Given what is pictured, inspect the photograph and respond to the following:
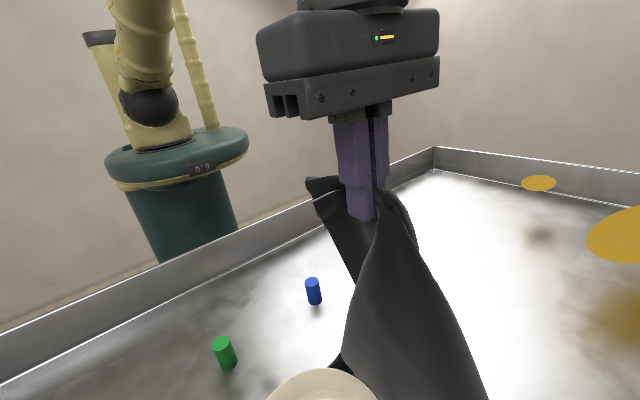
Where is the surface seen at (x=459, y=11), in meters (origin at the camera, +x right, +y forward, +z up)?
(0.827, 1.621, 1.118)

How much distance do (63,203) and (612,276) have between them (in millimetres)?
2479

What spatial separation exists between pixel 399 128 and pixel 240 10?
4.960ft

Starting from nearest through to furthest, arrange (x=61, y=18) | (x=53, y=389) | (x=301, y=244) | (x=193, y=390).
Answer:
(x=193, y=390) < (x=53, y=389) < (x=301, y=244) < (x=61, y=18)

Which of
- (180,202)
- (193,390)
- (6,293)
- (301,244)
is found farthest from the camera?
(6,293)

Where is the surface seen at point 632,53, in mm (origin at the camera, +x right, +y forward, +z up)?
(1326, 1160, 622)

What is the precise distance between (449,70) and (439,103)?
0.216m

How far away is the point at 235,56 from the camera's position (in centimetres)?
209.1

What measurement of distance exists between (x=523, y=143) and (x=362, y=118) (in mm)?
1861

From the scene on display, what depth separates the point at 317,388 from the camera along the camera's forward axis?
33.8cm

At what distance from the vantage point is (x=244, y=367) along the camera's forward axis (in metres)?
0.408

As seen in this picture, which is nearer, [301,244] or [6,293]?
[301,244]

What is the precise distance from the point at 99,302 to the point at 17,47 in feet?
6.054

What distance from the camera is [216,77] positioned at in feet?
6.737

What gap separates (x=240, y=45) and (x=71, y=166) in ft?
4.625

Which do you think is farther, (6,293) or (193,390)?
(6,293)

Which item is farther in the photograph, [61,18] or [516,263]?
[61,18]

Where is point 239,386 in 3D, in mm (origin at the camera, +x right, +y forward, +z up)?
(-113, 384, -262)

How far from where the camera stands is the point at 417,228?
672 mm

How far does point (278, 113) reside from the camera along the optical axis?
6.54 inches

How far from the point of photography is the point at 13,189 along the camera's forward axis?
159.0cm

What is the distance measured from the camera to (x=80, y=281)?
1899 mm

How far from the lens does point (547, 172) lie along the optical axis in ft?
2.383
